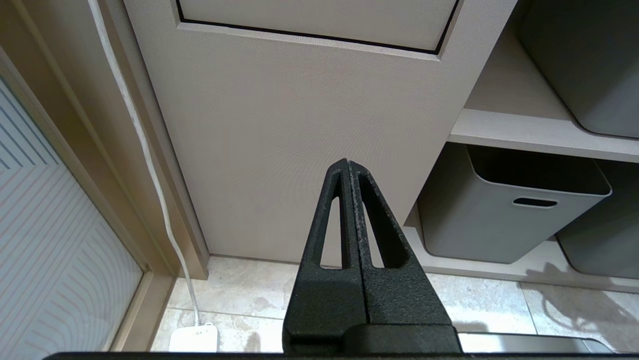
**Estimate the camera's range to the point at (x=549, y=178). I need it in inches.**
30.2 inches

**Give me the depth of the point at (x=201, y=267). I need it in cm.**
74.3 centimetres

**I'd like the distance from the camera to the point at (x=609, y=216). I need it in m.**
0.766 metres

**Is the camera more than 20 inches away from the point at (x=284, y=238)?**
yes

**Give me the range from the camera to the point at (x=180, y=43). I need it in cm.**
38.6 centimetres

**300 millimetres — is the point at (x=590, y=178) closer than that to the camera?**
no

